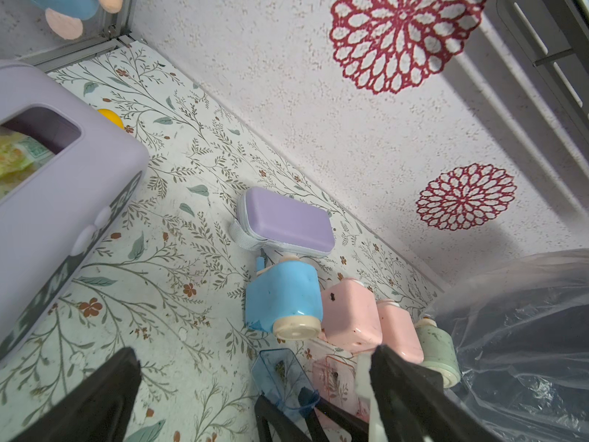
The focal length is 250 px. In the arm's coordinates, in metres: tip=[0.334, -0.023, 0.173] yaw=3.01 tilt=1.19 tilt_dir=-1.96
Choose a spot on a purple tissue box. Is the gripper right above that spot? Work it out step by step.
Purple tissue box: at (1, 229)
Spot straight below the gripper: (154, 390)
Gap right in the image ≈ -0.111 m
Gap up in the image ≈ 0.052 m
Image right, in the arm's axes = (cos(yaw), sin(yaw)) = (cos(3.01), sin(3.01)) = (-0.991, 0.131)
Image up, in the arm's axes = (-sin(yaw), cos(yaw)) = (-0.131, -0.991)
Move = gap right × image right + gap up × image up = -0.111 × (-0.991, 0.131) + 0.052 × (-0.131, -0.991) = (0.103, -0.066) m
New position = tip + move = (0.334, -0.023) + (0.103, -0.066) = (0.437, -0.089) m
Length of the move = √(0.103² + (-0.066)²) = 0.122 m
Lined up (within 0.02 m)? 0.122 ≥ 0.02, so no
